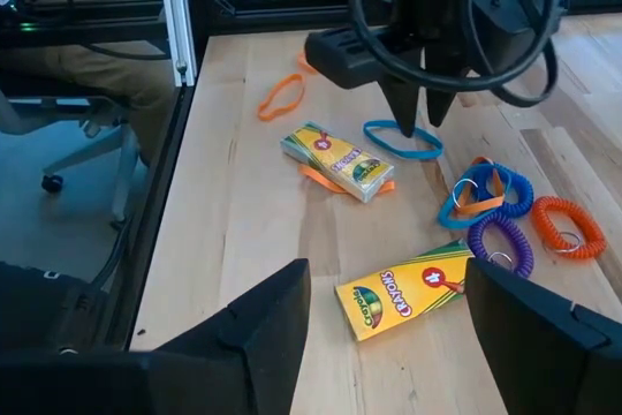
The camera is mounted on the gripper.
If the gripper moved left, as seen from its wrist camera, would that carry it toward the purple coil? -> No
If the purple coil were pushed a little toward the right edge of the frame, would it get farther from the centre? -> Yes
